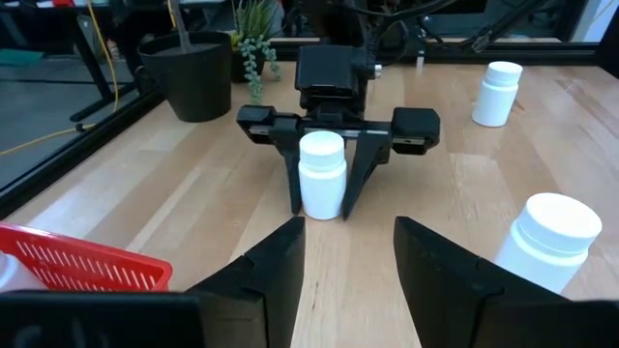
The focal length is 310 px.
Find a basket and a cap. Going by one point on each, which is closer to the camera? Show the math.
Basket: at (75, 265), depth ≈ 19.8 cm
Cap: at (321, 144), depth ≈ 24.3 cm
Compare the depths: 19.8 < 24.3
Closer: basket
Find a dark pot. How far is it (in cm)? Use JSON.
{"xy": [190, 73], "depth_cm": 38.2}
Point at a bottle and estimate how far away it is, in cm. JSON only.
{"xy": [555, 230], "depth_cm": 16.4}
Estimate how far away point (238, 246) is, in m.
0.255
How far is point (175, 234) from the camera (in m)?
0.270
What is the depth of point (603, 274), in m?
0.218
